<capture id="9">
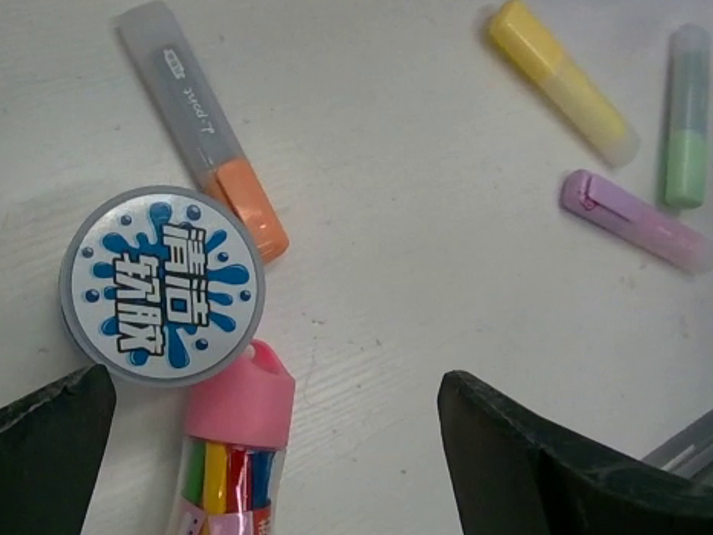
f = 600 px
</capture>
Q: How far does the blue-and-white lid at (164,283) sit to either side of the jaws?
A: 1.4 in left.
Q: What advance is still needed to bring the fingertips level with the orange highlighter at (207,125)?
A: 5.5 in or so.
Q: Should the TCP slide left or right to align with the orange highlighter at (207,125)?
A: Left, that's it.
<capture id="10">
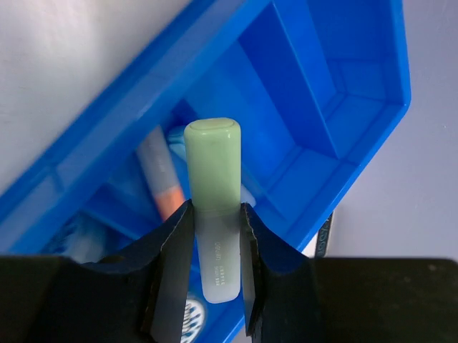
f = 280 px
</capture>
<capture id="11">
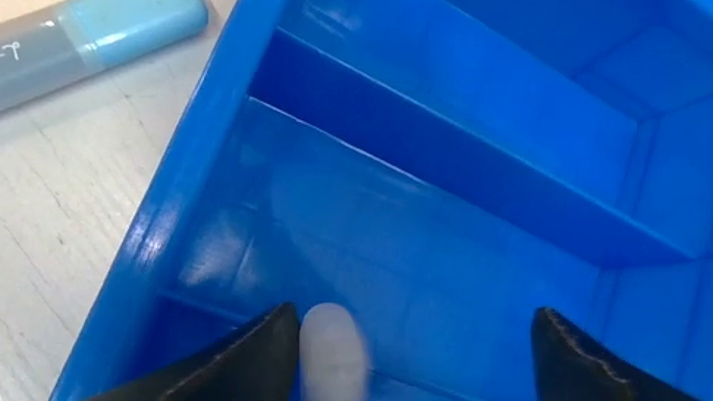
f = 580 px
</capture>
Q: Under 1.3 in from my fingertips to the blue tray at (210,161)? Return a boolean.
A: False
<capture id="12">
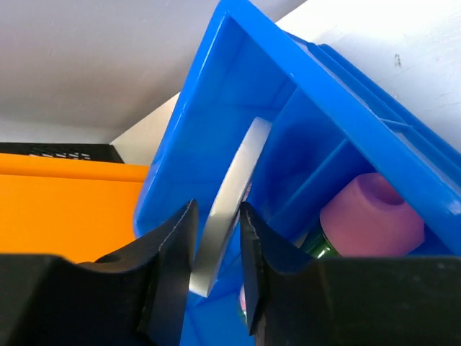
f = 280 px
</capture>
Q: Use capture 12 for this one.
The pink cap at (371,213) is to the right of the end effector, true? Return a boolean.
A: True
